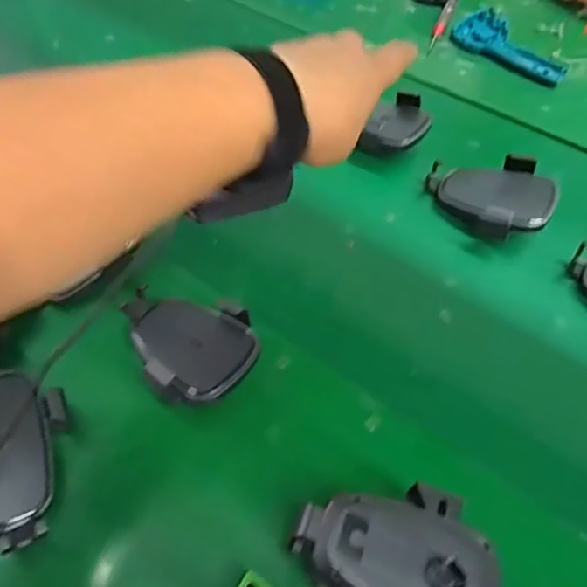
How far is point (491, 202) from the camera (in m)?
0.512
